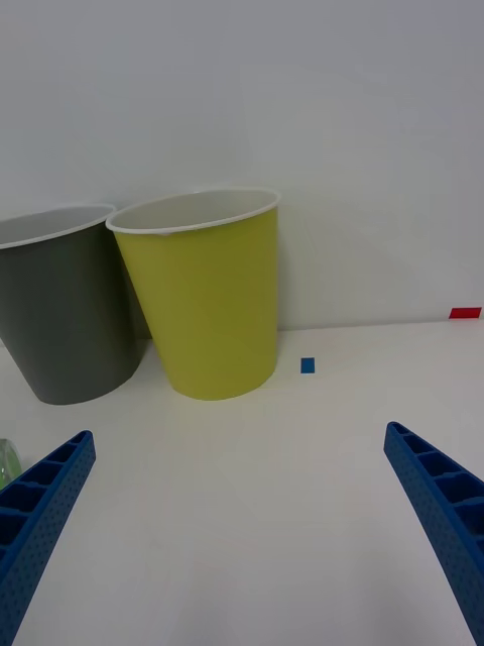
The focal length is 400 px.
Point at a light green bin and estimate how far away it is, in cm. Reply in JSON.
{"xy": [211, 304], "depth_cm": 44.3}
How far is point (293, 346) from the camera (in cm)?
59.7
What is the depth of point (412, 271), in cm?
55.6
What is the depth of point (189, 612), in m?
0.297
